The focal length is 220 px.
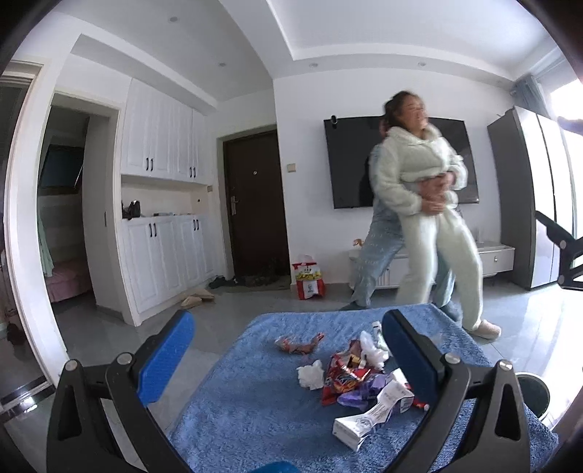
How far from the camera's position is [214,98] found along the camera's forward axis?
206.1 centimetres

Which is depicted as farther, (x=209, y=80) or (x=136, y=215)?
(x=209, y=80)

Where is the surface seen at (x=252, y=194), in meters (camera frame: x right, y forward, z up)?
(-0.397, 2.447, 0.577)

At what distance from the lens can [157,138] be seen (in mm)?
1574

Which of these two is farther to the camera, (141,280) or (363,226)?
(363,226)

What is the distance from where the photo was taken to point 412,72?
1406mm

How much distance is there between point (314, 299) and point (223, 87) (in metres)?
2.285

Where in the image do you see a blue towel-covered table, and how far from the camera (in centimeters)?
(255,408), 27.6 centimeters

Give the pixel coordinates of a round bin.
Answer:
[532,395]

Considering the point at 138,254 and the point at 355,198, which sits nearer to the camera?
the point at 138,254

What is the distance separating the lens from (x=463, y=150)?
4.649ft

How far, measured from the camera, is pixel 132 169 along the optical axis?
1.346 metres

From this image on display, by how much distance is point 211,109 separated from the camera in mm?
2142

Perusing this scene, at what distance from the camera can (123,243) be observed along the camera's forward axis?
1283mm

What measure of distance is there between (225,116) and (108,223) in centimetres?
175.1

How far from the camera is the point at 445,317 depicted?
411mm

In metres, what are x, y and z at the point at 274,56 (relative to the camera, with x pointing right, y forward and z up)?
(-0.112, 1.375, 1.569)

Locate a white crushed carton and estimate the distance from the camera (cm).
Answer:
[368,418], 20.7 cm

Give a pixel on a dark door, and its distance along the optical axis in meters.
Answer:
(255, 204), 2.449 meters

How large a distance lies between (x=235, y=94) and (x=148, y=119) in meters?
1.086

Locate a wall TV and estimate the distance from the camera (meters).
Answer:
(350, 164), 1.662 meters

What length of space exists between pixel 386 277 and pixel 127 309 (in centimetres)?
194.4

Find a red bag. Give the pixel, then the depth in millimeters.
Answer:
[310, 278], 1742 millimeters
